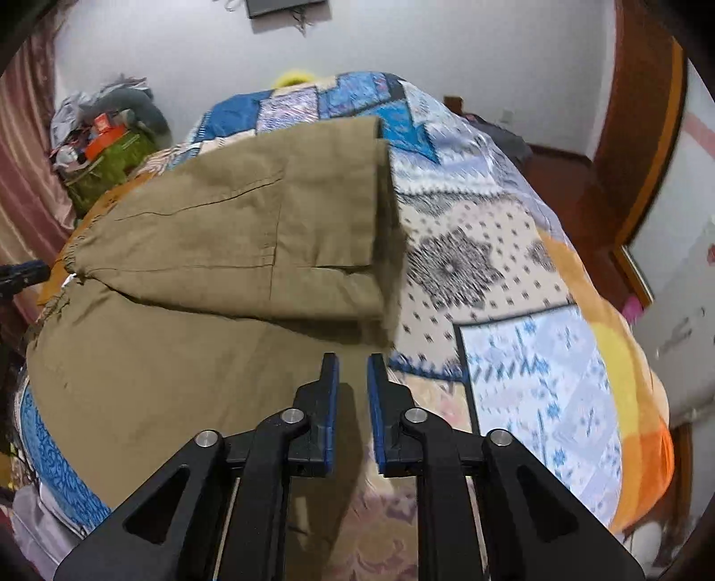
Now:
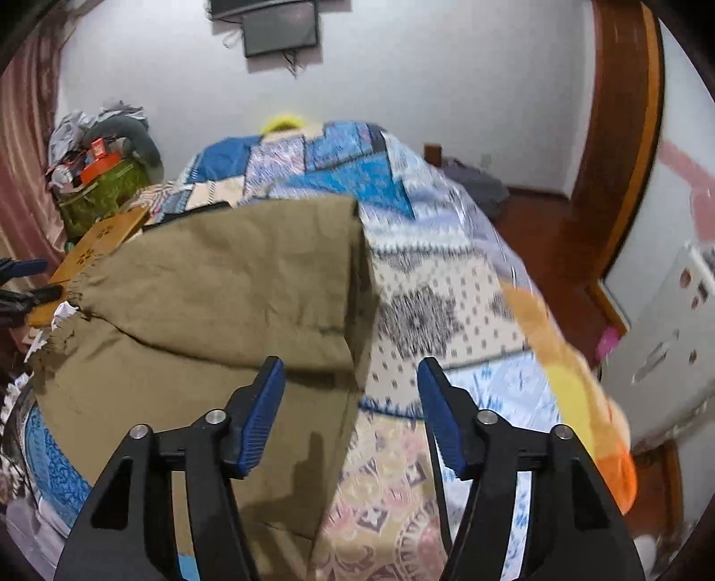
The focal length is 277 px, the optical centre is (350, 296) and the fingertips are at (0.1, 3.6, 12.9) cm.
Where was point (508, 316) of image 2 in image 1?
[549, 266]
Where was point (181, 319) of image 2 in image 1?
[177, 268]
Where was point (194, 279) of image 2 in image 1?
[192, 222]
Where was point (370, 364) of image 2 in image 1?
[400, 313]
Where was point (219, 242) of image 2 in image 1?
[221, 179]
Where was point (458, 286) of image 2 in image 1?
[493, 231]
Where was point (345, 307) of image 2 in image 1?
[372, 239]
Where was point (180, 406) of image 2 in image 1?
[173, 367]
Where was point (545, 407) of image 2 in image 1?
[594, 372]
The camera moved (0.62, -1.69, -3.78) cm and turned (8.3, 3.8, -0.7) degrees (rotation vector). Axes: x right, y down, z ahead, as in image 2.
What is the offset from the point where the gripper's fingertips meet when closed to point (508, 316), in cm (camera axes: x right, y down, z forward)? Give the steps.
Same point in image 1: (549, 266)
Lens distortion: too large to triangulate
Estimated depth: about 28.5 cm
Right of the camera: about 18.5 cm
Down from the camera: about 2.3 cm
From the fingertips = (right, down, depth) - fingertips = (18.5, 2.3, 28.5) - (0.1, 3.6, 12.9) = (18.4, -1.3, 15.6) cm
If I closed now, would that point be between the fingertips? no
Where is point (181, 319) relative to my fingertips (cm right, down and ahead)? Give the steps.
Same point in image 1: (177, 268)
Lens distortion: noticeable, but triangulation still works here
Without the rotation = (177, 268) rotated by (-8.3, -3.8, 0.7) degrees = (151, 306)
Disparity in x = 151 - 181 = -30 px
Pixels from centre = 151 - 350 = -199 px
Depth = (focal length * move right - pixels from centre * move ahead) / disparity = (277 * 0.62 - (-199) * (-3.78)) / (-30) = (171.74 - 752.22) / (-30) = -580.48 / (-30) = 19.3 cm
Right of the camera: about -13.6 cm
Down from the camera: about 1.8 cm
From the fingertips = (right, down, depth) - fingertips = (-13.6, 1.8, 19.3) - (0.1, 3.6, 12.9) = (-13.7, -1.8, 6.4) cm
If I closed now, would that point be between the fingertips? no
